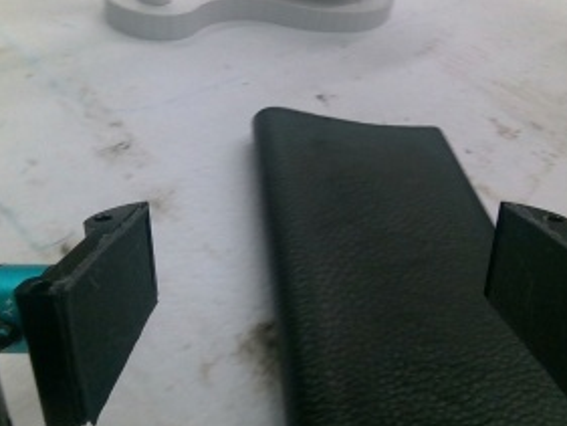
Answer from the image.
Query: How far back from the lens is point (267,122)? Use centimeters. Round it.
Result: 20 centimeters.
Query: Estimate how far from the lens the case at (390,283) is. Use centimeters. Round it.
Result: 15 centimeters.
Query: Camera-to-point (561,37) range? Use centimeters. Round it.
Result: 43 centimeters.
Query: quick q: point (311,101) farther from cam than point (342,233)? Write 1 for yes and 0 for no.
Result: 1
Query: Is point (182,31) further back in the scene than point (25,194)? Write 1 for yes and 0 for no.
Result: 1
